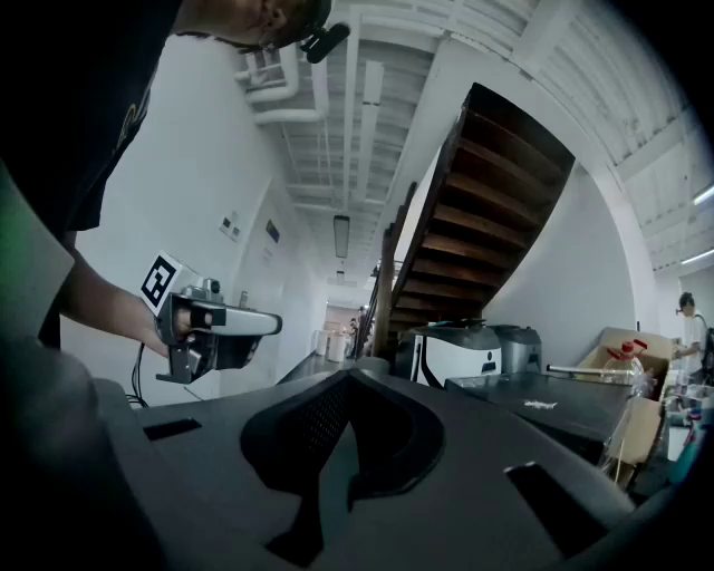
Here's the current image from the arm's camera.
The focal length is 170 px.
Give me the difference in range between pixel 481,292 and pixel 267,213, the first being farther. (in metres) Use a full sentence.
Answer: The additional distance from the camera to pixel 481,292, beyond pixel 267,213, is 0.51 m.
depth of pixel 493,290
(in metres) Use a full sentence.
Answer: The distance from the camera to pixel 493,290 is 1.76 m.
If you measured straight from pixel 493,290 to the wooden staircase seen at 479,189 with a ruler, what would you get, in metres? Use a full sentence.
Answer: The estimated distance from the wooden staircase seen at 479,189 to pixel 493,290 is 1.30 m.
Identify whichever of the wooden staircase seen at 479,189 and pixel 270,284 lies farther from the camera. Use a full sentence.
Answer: Of the wooden staircase seen at 479,189 and pixel 270,284, the one with the larger depth is pixel 270,284.
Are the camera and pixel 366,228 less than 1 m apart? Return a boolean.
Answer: False
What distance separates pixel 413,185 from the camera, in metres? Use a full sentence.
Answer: Pixel 413,185 lies at roughly 1.46 m from the camera.
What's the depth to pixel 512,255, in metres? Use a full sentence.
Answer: The camera sees pixel 512,255 at a depth of 1.51 m.
